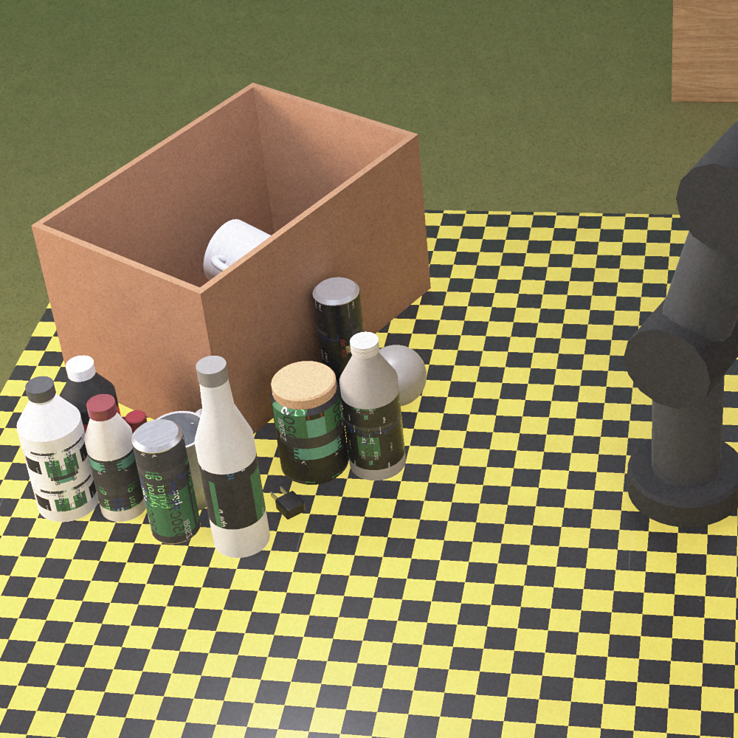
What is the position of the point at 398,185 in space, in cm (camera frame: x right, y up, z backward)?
(3.5, 21.6, -209.6)

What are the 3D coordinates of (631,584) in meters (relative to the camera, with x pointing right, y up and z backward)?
(0.262, -0.215, -1.782)

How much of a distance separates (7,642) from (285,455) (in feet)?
1.165

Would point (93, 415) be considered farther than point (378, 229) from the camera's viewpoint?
No

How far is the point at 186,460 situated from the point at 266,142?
572mm

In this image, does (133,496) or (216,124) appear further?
(216,124)

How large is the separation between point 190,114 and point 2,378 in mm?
975

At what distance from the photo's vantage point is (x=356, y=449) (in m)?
1.926

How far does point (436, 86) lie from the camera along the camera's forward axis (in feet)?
13.024

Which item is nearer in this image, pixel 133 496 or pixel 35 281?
pixel 133 496

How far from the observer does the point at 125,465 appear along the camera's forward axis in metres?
1.885

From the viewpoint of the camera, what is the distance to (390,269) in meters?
2.140

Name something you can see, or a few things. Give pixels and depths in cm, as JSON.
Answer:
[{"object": "plug", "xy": [288, 503], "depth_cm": 190.0}, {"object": "bottle", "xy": [372, 411], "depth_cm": 188.4}]

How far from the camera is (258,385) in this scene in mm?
2003

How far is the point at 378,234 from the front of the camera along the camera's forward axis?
2095mm

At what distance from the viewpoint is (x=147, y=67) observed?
4.169 m

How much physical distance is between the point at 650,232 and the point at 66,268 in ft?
2.473

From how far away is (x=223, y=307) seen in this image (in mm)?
1907
